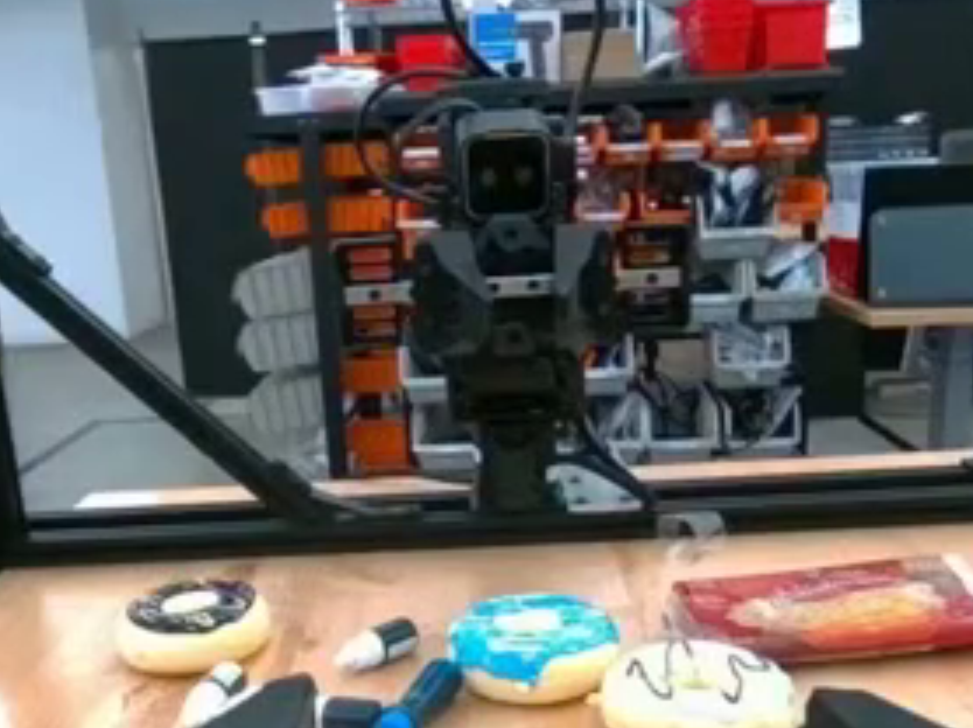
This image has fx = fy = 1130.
From the camera's viewpoint, should the doughnut located at (x=533, y=642) be moved left or right to close the sideways gap to the red popcorn packet located at (x=883, y=607)?
right
To move the view from the small bottle located at (x=386, y=642) over to the doughnut located at (x=533, y=642), should the camera pan left or right?
right
Making a two-panel strip of the red popcorn packet located at (x=883, y=607) and the small bottle located at (x=386, y=642) arranged as they are in the photo, which panel goes on the right, the red popcorn packet located at (x=883, y=607) or the small bottle located at (x=386, y=642)?
the red popcorn packet
